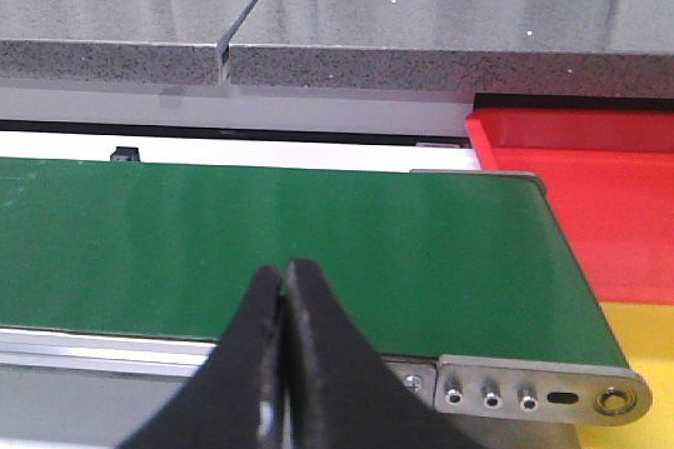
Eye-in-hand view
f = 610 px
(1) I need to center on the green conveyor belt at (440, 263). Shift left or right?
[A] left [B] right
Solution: B
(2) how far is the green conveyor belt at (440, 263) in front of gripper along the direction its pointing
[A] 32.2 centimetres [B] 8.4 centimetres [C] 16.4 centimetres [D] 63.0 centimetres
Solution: C
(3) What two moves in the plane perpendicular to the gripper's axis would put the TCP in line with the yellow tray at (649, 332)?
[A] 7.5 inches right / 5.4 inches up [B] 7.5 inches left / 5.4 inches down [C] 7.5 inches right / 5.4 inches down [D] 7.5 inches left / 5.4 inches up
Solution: C
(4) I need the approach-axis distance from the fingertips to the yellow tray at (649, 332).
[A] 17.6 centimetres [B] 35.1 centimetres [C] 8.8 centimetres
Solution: A
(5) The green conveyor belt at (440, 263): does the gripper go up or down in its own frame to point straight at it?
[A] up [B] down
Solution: B
